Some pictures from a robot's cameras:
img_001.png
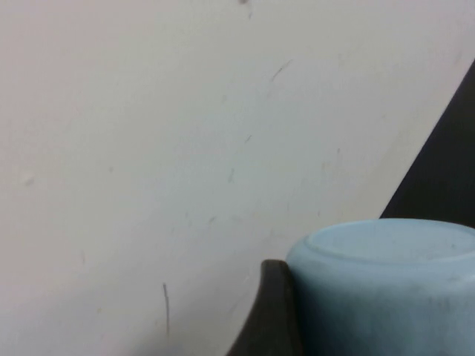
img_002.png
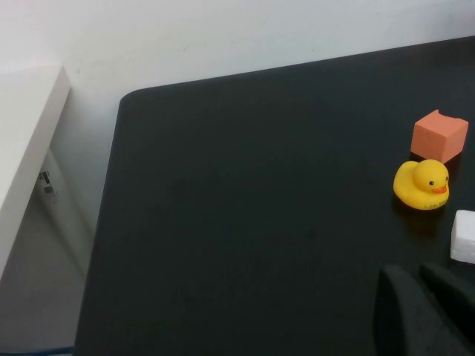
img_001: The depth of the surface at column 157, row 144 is 209 mm.
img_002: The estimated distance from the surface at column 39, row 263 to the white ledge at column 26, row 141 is 426 mm.
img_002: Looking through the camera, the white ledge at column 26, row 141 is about 524 mm away.
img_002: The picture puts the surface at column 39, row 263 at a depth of 871 mm.
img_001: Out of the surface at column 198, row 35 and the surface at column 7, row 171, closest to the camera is the surface at column 7, row 171.
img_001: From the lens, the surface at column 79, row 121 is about 180 mm away.
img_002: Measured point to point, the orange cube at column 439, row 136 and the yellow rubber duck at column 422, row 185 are 75 mm apart.
